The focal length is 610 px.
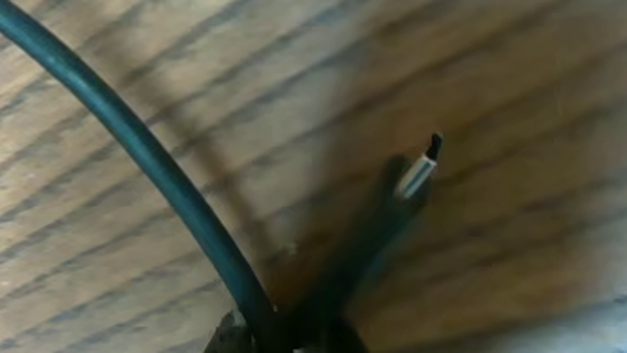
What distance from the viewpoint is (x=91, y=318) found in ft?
0.365

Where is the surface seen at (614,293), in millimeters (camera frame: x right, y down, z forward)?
(43, 16, 88)

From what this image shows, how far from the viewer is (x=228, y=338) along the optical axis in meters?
0.081

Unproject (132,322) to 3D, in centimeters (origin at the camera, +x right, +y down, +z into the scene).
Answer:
(-3.2, 2.5, 10.9)

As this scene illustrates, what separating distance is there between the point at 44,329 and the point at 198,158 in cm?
4.8

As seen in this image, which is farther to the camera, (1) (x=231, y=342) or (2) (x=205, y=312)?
(2) (x=205, y=312)

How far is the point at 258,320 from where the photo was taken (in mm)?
95

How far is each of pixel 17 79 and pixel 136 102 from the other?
0.022 m

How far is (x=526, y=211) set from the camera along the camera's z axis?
0.088 metres

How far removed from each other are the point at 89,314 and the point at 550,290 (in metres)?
0.078

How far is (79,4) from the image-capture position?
9.4cm

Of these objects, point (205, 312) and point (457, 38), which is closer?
point (457, 38)

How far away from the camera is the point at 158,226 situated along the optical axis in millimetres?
102

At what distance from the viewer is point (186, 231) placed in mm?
101

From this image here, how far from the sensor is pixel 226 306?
104mm

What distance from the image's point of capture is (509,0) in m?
0.080

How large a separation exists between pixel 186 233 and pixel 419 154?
4.0 centimetres

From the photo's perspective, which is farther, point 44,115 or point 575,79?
point 44,115

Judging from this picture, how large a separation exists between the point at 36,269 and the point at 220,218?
3.8 cm

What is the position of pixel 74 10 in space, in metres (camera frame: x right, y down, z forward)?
(-0.038, -0.026, 0.094)

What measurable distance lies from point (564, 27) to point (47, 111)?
8.1cm
